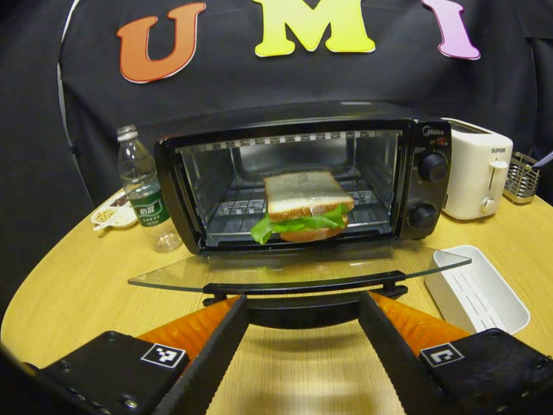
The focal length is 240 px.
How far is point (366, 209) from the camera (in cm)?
30.9
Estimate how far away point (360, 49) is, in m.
0.538
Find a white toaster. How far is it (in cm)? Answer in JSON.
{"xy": [480, 146], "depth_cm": 26.5}
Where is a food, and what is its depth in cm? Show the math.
Location: (307, 200)
Opposite edges: (267, 208), (353, 204)
Size in pixels = √((353 - 267)² + (208 - 204)²) = 86 px
Actual size ≈ 9.2 cm
Distance from the camera = focal length × actual size / size in pixels = 240 × 9.2 / 86 = 25.7 cm
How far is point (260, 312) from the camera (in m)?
0.127
